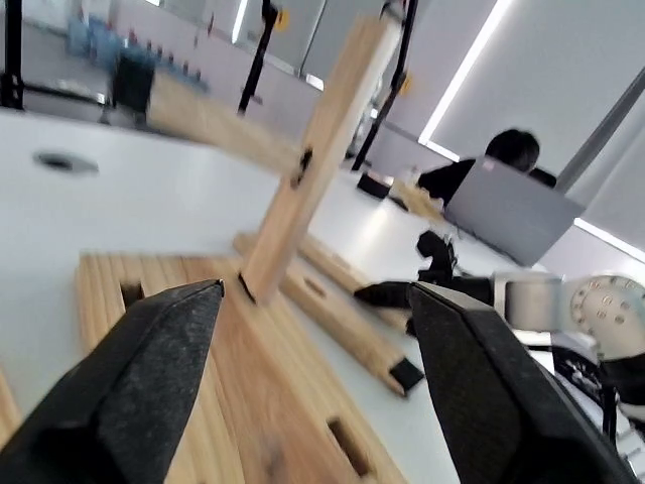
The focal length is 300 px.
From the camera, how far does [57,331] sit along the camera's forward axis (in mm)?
186

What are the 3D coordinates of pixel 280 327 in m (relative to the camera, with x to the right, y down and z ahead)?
(-0.034, 0.051, 0.243)

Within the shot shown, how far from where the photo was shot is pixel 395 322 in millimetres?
357

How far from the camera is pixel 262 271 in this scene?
0.249 metres

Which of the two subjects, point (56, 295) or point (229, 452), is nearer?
point (229, 452)

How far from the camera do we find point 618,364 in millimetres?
274

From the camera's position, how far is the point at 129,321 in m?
0.066

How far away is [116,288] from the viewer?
0.198 metres

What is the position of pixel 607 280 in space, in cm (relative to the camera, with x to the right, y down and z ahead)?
(26.2, 1.6, 28.1)

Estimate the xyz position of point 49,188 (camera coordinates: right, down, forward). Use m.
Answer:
(-0.257, -0.071, 0.286)

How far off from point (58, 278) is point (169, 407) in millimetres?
213

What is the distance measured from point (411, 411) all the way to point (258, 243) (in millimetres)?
198

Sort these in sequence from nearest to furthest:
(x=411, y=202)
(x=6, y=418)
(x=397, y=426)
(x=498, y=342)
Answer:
1. (x=498, y=342)
2. (x=6, y=418)
3. (x=397, y=426)
4. (x=411, y=202)

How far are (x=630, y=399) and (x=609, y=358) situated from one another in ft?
0.129

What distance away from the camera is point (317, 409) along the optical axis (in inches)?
7.68

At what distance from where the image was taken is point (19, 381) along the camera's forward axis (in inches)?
6.14

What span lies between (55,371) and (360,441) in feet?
0.590

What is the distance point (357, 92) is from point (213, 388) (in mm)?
211

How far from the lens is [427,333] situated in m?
0.084

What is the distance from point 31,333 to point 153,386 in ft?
0.591

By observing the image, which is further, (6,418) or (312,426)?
(312,426)

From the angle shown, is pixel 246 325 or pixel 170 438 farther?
pixel 246 325

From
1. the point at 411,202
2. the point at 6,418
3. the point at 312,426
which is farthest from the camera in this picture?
the point at 411,202
